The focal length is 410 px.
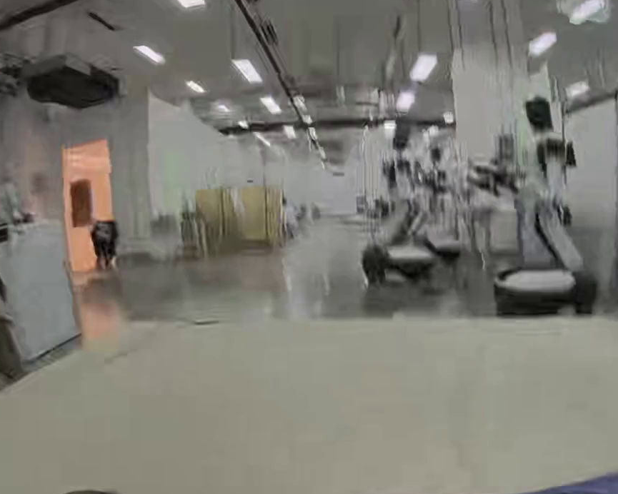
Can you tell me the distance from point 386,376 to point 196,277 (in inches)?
195.93

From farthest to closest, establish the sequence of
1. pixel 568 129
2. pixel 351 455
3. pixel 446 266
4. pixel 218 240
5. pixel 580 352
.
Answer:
1. pixel 218 240
2. pixel 446 266
3. pixel 568 129
4. pixel 580 352
5. pixel 351 455

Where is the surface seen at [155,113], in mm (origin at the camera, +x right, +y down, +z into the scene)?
(-2776, -2483, 6885)

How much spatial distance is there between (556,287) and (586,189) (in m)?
1.836

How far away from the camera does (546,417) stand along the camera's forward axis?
50.0 centimetres

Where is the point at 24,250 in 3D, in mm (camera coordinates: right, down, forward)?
(-1752, -38, 2131)

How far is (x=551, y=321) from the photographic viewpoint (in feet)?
3.323

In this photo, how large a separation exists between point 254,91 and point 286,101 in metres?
0.705

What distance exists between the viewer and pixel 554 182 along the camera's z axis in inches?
90.13

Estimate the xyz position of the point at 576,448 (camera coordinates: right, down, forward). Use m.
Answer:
(0.351, 0.255, 0.408)

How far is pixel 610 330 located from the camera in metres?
0.882

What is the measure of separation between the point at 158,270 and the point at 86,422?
19.756ft

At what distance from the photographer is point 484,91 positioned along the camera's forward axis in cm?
559.7

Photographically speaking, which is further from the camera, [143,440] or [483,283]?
[483,283]

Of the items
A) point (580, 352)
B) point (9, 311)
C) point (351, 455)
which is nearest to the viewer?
point (351, 455)

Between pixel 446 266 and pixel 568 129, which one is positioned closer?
pixel 568 129

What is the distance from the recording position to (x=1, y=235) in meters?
2.032

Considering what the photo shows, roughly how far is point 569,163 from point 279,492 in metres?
2.758

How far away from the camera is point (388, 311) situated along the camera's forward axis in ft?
10.377

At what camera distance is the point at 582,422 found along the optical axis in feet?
1.529

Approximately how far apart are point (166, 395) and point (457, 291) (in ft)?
10.835

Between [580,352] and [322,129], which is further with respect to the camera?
[322,129]

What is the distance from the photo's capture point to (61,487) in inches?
15.12
